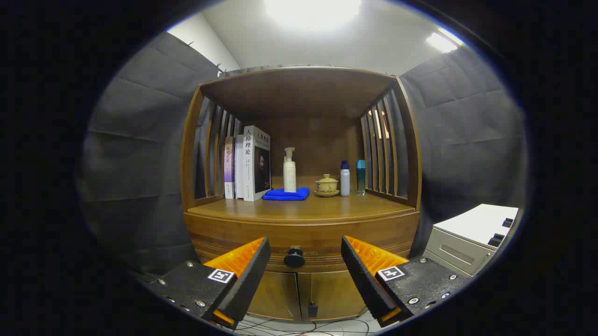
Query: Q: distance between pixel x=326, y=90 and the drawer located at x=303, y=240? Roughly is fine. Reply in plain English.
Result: Measured in 3D, the distance from pixel x=326, y=90 to the drawer located at x=303, y=240 is 442 mm.
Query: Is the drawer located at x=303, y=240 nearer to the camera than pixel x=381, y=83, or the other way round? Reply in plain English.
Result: Of the two, pixel x=381, y=83 and the drawer located at x=303, y=240, the one nearest the camera is the drawer located at x=303, y=240.
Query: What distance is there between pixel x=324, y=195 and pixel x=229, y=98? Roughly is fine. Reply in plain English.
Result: As the crow flies, pixel x=324, y=195 to pixel x=229, y=98 is 477 mm.
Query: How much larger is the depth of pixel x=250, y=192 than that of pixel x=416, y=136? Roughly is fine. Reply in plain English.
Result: The difference in camera distance, pixel x=250, y=192 minus pixel x=416, y=136, is 181 mm.
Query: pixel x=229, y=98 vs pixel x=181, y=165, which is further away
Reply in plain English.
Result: Seen from the camera, of pixel x=229, y=98 and pixel x=181, y=165 the further one is pixel x=229, y=98.
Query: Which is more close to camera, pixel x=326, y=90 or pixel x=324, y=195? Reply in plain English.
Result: Checking pixel x=326, y=90 against pixel x=324, y=195, the one with less depth is pixel x=326, y=90.
